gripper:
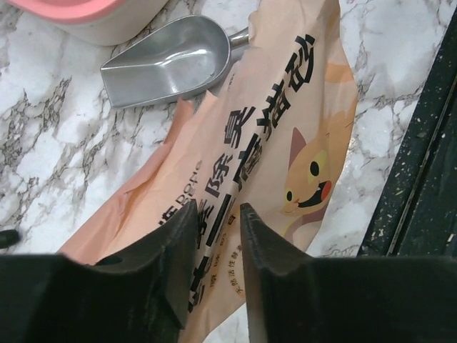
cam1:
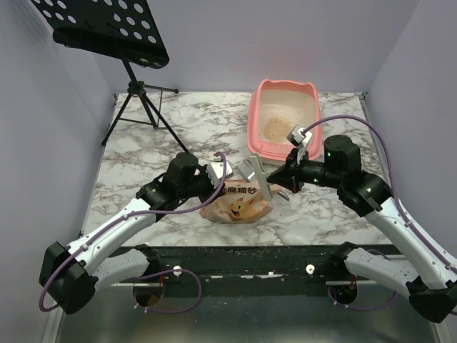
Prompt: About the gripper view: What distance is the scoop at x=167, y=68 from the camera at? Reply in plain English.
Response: I'd estimate 32.1 cm.

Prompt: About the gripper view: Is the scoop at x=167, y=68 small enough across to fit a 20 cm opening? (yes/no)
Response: Yes

